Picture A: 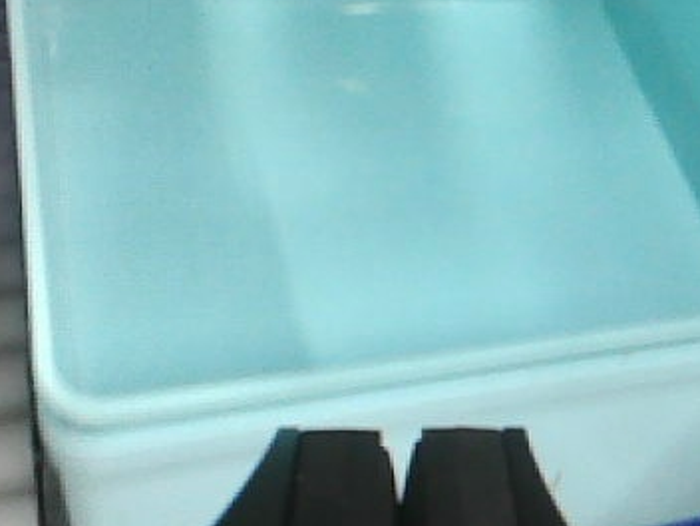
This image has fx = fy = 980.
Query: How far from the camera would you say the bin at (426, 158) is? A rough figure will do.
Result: 423 mm
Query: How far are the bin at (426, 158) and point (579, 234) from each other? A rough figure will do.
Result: 73 mm
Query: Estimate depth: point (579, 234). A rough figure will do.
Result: 420 mm
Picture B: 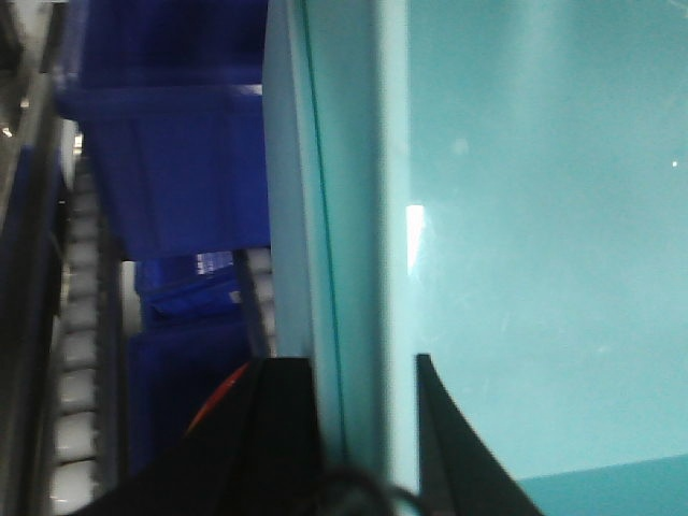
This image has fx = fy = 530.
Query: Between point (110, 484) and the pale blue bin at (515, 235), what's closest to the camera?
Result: the pale blue bin at (515, 235)
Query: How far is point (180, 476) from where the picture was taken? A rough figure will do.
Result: 71 mm
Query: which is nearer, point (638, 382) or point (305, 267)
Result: point (305, 267)
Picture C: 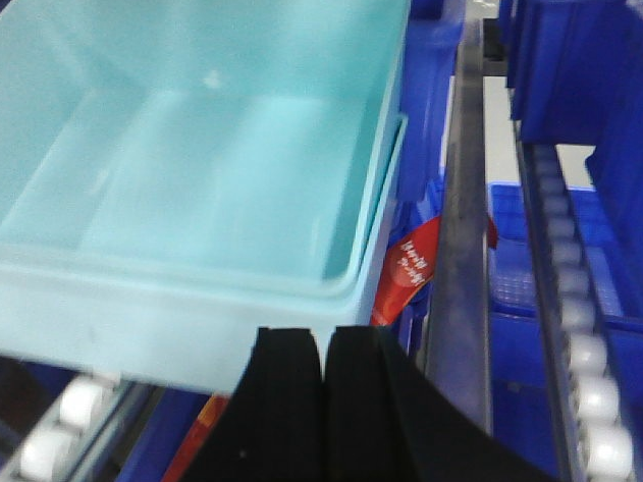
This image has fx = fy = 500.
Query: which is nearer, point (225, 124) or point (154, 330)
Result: point (154, 330)
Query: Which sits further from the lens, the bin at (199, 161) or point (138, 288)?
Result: the bin at (199, 161)
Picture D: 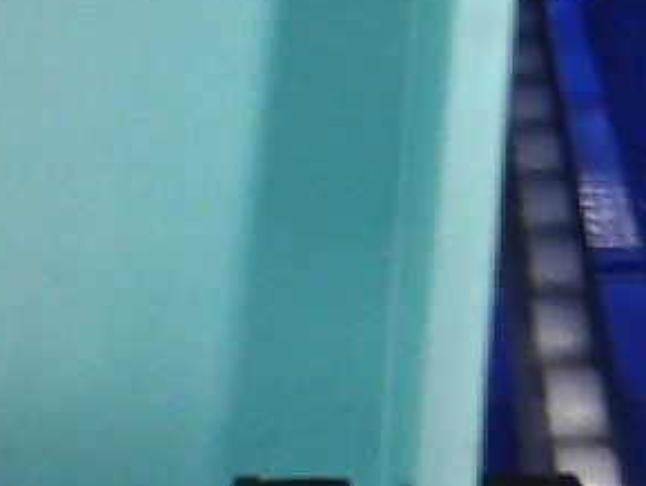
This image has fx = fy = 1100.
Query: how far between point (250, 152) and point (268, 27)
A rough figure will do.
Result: 22 mm
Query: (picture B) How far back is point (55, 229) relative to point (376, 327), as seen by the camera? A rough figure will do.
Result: 416 mm
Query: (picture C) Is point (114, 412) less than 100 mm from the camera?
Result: no
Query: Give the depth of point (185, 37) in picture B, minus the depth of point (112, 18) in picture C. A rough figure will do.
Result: 267 mm
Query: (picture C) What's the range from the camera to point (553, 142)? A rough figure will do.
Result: 570 mm
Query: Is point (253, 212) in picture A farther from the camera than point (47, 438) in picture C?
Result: yes
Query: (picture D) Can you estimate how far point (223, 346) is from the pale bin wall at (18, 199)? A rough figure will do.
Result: 44 mm
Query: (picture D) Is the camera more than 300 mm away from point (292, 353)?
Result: no
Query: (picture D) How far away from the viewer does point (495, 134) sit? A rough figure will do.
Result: 115 mm
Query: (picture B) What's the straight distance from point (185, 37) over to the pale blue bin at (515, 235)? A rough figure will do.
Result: 608 mm
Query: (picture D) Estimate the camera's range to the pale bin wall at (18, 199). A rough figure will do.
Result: 198 mm
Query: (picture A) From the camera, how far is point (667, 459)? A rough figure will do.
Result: 329 mm
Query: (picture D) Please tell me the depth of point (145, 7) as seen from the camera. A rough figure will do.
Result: 193 mm
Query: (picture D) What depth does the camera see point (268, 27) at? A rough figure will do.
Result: 193 mm
